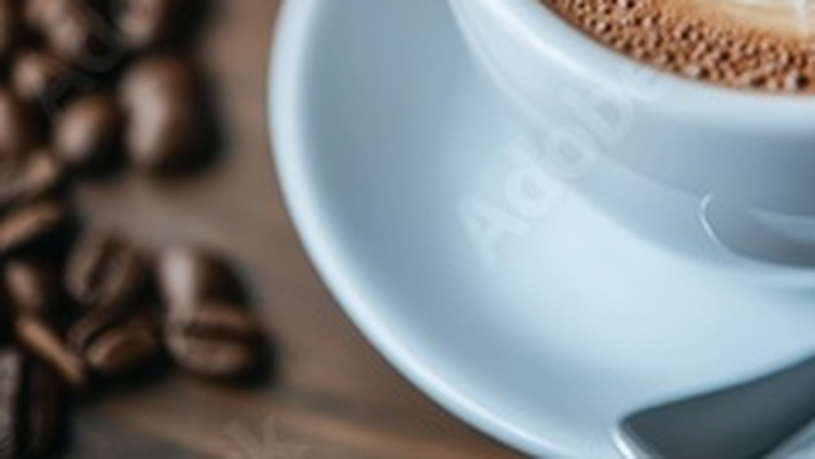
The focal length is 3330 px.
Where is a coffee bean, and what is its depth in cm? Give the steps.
Position in the image: (166, 114)
Opposite edges: (155, 56), (172, 169)
Size in the image = √((172 − 155)² + (169 − 56)²) = 114 px
Physical size ≈ 1.6 cm
Depth = focal length × physical size / size in the image = 3330 × 1.6 / 114 = 46.7 cm
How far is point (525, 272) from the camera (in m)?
0.435
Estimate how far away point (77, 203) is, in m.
0.468
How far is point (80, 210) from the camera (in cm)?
46.7
